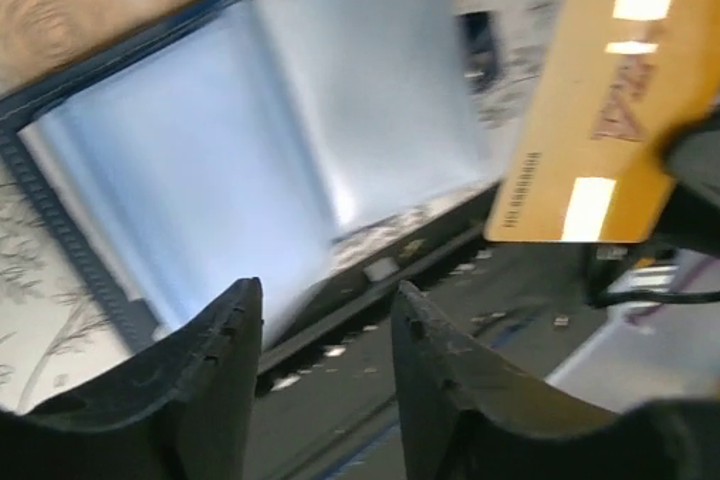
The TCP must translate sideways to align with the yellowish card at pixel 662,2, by 8.2 centimeters right.
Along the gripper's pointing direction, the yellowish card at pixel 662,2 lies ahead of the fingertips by 5.3 centimeters.
